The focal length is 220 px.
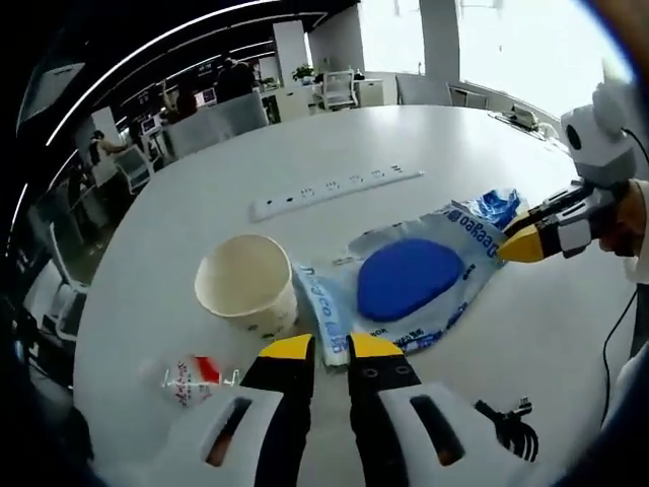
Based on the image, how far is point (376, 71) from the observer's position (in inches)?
114.54

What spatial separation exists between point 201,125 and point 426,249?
0.945m

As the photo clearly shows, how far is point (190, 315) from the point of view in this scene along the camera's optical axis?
0.641 ft

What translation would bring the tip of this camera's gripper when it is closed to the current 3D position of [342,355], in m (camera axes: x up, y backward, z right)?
(-0.037, -0.024, 0.011)

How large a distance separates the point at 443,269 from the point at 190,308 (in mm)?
280

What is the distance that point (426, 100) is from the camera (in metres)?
1.024

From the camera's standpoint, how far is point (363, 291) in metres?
0.188

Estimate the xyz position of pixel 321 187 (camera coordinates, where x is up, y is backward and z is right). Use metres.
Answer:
(0.088, -0.341, -0.015)

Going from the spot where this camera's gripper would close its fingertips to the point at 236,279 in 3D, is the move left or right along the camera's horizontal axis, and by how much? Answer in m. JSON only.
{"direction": "left", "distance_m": 0.071}

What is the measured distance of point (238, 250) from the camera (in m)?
0.153

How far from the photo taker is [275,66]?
12.861 ft

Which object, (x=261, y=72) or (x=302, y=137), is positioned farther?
(x=261, y=72)

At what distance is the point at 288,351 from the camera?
0.289 feet

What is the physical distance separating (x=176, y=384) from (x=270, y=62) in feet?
20.010

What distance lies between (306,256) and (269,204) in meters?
0.132

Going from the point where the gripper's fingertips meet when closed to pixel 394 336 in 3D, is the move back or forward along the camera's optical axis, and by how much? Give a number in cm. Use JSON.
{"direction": "forward", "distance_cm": 3.4}

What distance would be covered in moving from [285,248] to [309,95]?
10.468 feet

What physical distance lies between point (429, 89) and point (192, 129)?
1.353 m

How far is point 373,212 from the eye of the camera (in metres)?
0.283

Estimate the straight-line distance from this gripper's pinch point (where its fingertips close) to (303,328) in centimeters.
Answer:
5.4

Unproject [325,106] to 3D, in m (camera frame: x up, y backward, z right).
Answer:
(1.950, -2.653, -0.087)

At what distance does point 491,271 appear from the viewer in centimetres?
17.2

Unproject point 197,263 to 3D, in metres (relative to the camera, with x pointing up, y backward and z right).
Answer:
(-0.030, -0.251, -0.183)

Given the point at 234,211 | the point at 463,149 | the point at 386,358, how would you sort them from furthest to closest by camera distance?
the point at 463,149, the point at 234,211, the point at 386,358

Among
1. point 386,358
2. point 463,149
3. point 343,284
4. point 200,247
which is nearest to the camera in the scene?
point 386,358

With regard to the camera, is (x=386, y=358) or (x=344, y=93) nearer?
(x=386, y=358)

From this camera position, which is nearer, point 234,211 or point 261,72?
point 234,211
